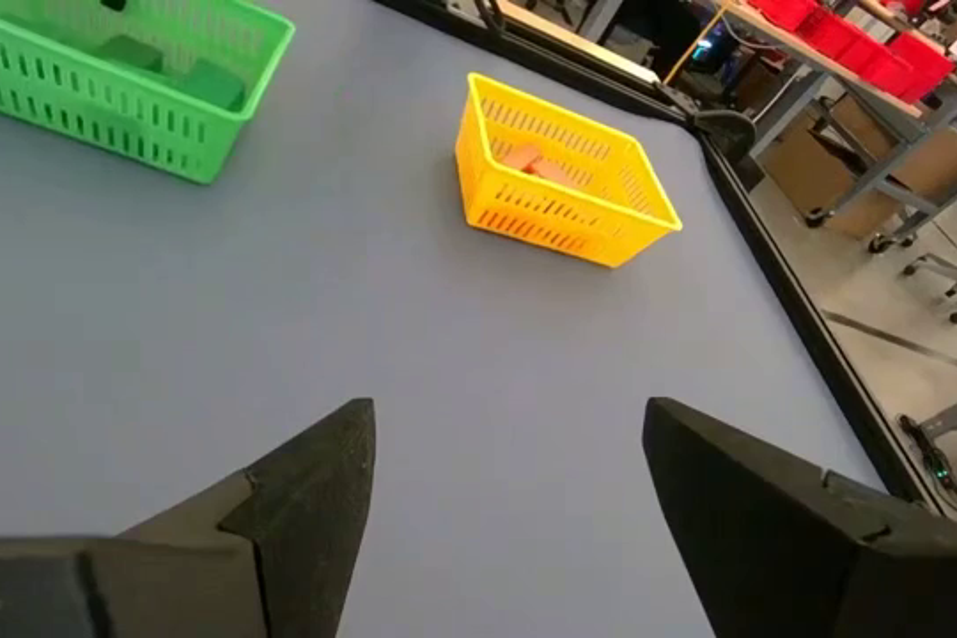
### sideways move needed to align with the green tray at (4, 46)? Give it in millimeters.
My estimate is 210 millimeters left.

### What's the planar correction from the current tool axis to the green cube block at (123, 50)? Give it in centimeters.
Go 20.5 centimeters left and 8.8 centimeters up.

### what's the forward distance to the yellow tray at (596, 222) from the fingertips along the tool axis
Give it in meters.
Roughly 0.279 meters.

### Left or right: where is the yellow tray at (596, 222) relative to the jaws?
It's right for the yellow tray at (596, 222).

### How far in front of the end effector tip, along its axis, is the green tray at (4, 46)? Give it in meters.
0.184 meters more.

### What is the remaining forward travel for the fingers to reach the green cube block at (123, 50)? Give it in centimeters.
Roughly 27.3 centimeters ahead of the tips.

